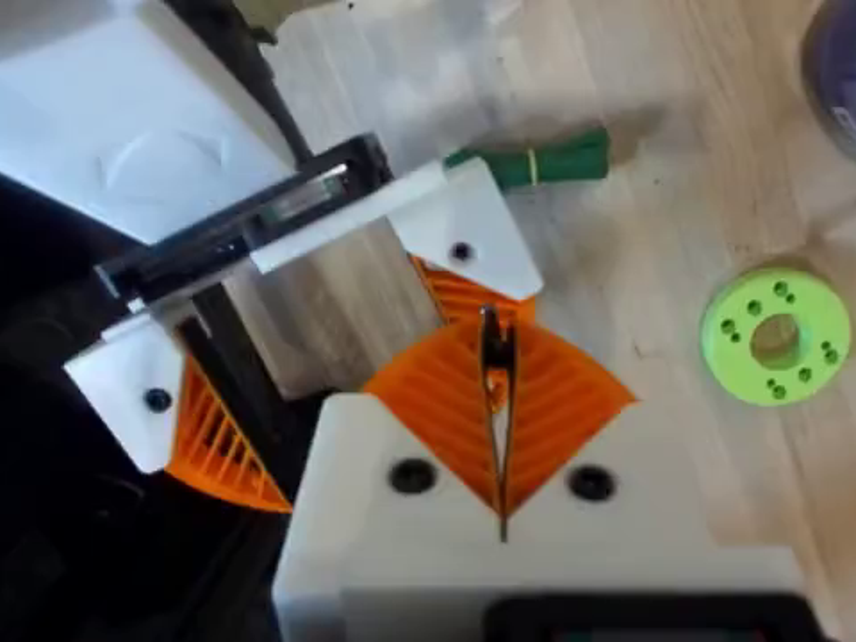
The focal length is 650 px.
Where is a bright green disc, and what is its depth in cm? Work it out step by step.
Location: (774, 334)
Endpoints: (724, 387), (826, 285)
Size in pixels = √((826 - 724)² + (387 - 285)²) = 144 px
True size ≈ 8.6 cm
Distance from the camera = focal length · true size / size in pixels = 650 · 8.6 / 144 = 38.8 cm
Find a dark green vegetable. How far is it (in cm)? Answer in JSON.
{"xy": [551, 161], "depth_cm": 37.4}
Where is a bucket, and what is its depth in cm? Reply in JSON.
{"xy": [851, 107], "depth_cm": 32.8}
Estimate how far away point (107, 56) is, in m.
0.147
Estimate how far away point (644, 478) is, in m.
0.138
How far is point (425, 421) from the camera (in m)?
0.162
